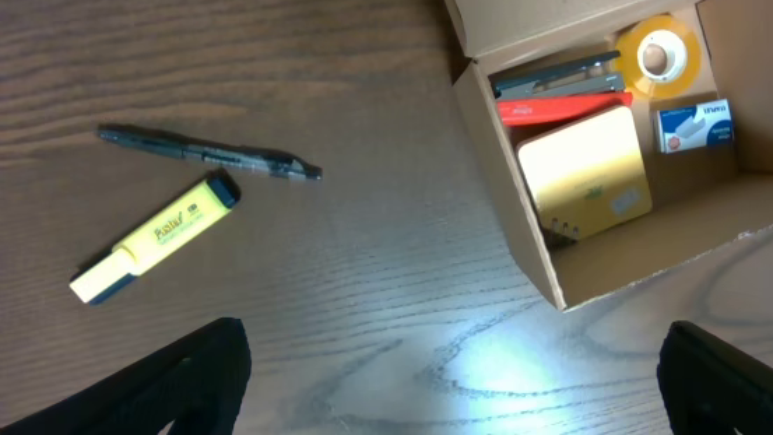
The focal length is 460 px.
Would a small move of the gripper to the camera's right take it farther from the tape roll?
No
For someone standing in front of the camera and facing it, is the tape roll to their right or left?
Left
